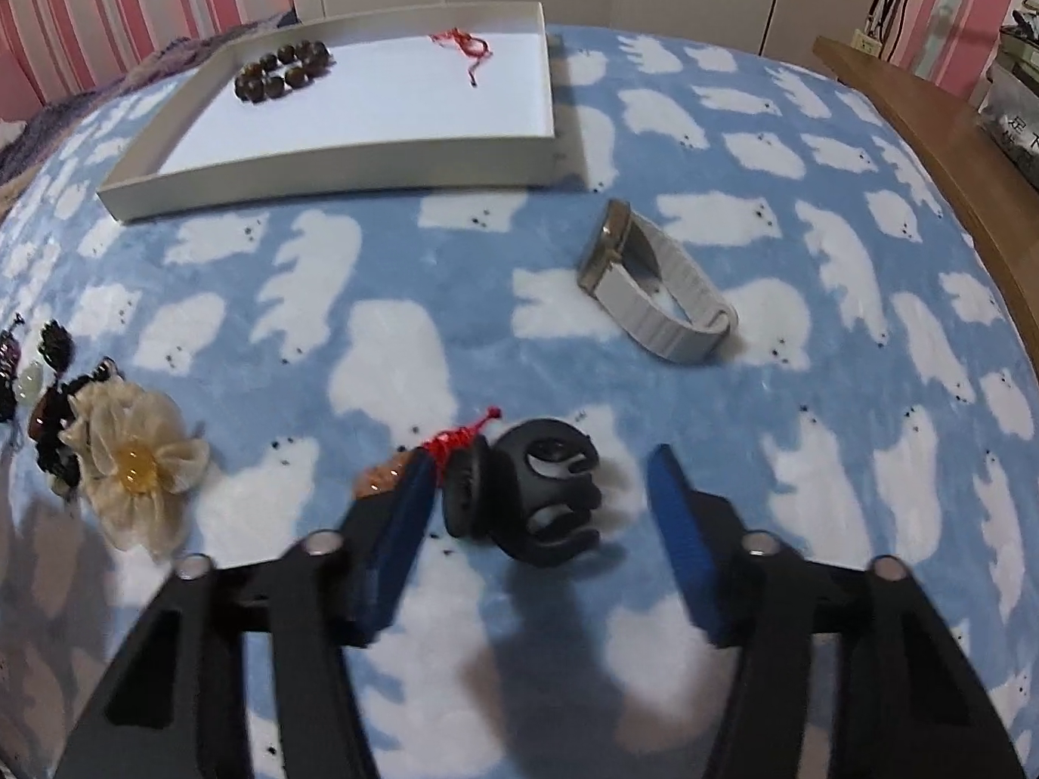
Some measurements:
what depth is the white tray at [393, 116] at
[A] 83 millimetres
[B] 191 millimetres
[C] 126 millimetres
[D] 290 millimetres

D

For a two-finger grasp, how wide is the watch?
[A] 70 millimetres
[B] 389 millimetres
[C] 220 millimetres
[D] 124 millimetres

A

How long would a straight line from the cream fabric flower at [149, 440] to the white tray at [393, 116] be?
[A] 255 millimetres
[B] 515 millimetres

A

